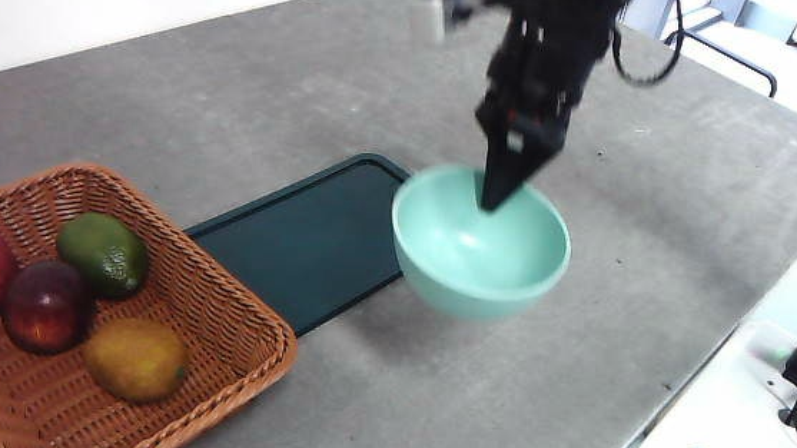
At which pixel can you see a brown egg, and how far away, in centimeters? Not in view.
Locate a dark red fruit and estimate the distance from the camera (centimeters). [46, 305], 45.9 cm
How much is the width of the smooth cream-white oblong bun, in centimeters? No smooth cream-white oblong bun in view.
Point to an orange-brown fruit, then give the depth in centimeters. [136, 359], 44.4 cm
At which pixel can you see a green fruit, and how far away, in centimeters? [103, 252], 50.0 cm
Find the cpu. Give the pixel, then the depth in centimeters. Not in frame.
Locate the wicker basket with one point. [193, 417]
